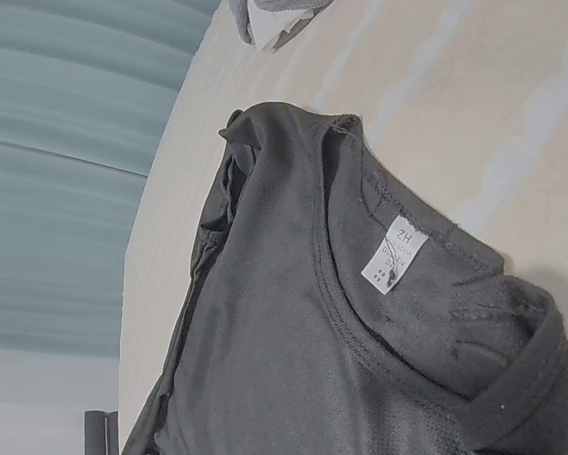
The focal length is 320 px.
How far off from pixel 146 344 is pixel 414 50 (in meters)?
0.637

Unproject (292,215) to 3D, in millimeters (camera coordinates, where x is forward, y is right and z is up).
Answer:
(205, 5, 8)

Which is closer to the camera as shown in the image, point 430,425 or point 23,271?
point 430,425

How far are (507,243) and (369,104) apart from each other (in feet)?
0.383

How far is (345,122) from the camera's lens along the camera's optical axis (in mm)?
183

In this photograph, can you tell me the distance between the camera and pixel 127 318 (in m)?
0.958

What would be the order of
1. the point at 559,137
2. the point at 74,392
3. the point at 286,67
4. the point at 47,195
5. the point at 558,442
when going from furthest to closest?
the point at 74,392
the point at 47,195
the point at 286,67
the point at 559,137
the point at 558,442

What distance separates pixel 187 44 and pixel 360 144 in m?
1.412

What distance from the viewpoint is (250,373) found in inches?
8.12

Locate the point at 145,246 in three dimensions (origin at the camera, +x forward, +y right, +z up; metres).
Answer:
(0.864, -0.385, -0.041)

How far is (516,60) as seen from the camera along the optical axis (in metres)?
0.109

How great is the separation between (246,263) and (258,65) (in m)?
0.260

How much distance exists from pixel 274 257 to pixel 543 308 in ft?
0.527

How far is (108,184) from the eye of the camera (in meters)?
1.535

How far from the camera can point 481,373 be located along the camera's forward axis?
3.36 inches

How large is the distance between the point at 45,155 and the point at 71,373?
165.4cm

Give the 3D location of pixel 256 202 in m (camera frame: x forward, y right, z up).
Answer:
(0.241, -0.021, 0.019)

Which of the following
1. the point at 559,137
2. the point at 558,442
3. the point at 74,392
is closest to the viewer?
the point at 558,442

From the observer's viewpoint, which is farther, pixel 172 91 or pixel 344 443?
pixel 172 91

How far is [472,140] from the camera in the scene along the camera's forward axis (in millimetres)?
119

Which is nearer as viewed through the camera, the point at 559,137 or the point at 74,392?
the point at 559,137

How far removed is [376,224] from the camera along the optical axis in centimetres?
14.5

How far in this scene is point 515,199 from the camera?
3.86 inches
